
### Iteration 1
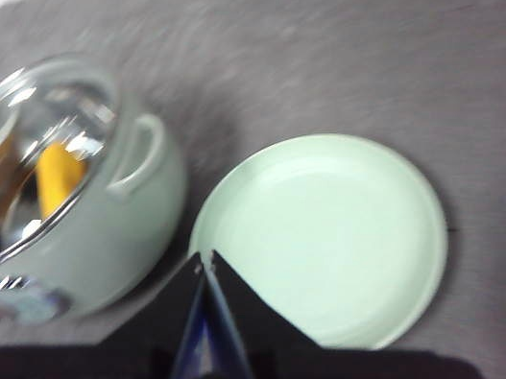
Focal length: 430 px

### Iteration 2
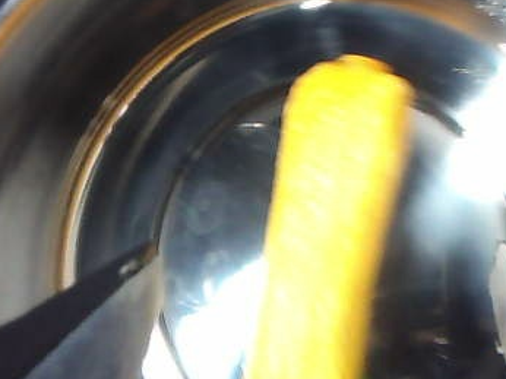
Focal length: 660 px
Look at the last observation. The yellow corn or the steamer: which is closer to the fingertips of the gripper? The yellow corn
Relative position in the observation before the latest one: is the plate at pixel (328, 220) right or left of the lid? Right
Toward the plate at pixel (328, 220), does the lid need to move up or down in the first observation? Down
